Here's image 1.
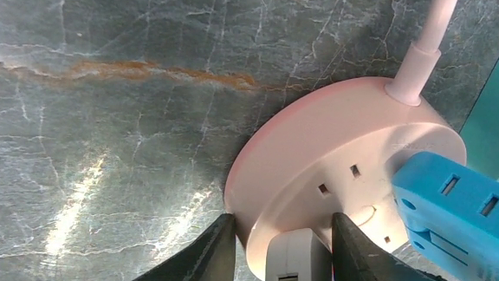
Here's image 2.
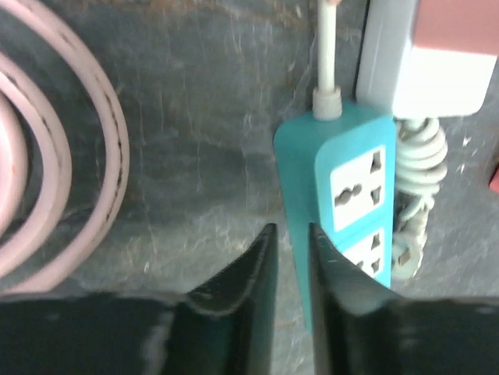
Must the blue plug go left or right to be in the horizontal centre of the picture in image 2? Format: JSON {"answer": "left"}
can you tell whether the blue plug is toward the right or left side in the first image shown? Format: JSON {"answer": "right"}
